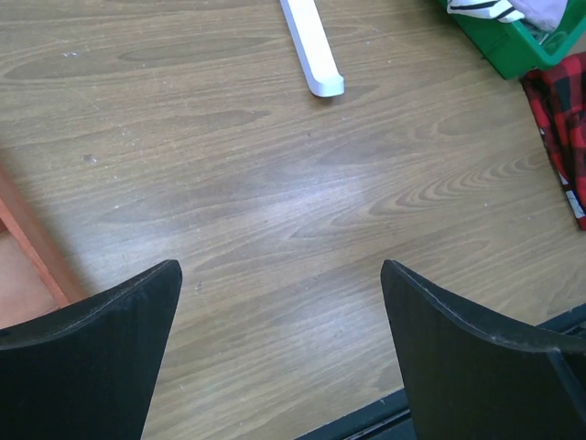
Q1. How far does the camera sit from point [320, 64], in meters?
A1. 0.373 metres

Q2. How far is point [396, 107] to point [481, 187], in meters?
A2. 0.141 metres

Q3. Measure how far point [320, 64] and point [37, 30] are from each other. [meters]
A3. 0.267 metres

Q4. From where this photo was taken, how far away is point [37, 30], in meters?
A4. 0.325 metres

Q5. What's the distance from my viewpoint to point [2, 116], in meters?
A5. 0.308 metres

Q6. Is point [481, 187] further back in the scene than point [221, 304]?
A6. yes

